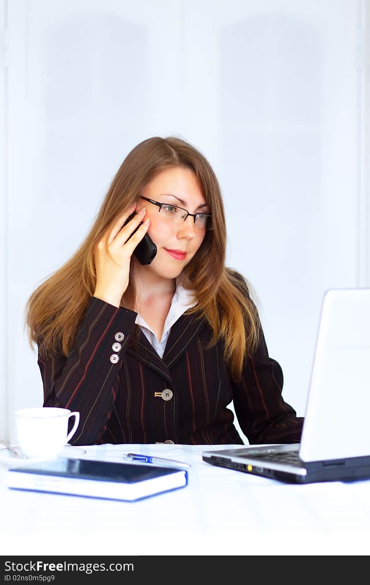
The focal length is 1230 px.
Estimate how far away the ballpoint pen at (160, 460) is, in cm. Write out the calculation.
Edge pixels: (124, 456), (189, 465)
Actual span across the line of sight ~ 11.5 cm
Apparent span = sqrt((189 - 124)**2 + (465 - 456)**2) = 66 px
Depth = focal length * actual span / apparent span = 1230 * 11.5 / 66 = 214.3 cm
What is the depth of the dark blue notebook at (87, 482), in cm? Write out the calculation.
Edge pixels: (7, 473), (187, 486)
Actual span across the line of sight ~ 28.4 cm
Apparent span = sqrt((187 - 7)**2 + (486 - 473)**2) = 180 px
Depth = focal length * actual span / apparent span = 1230 * 28.4 / 180 = 194.1 cm
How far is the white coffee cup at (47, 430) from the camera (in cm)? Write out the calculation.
Edge pixels: (14, 422), (79, 422)
Actual span across the line of sight ~ 11.2 cm
Apparent span = 79 - 14 = 65 px
Depth = focal length * actual span / apparent span = 1230 * 11.2 / 65 = 211.9 cm
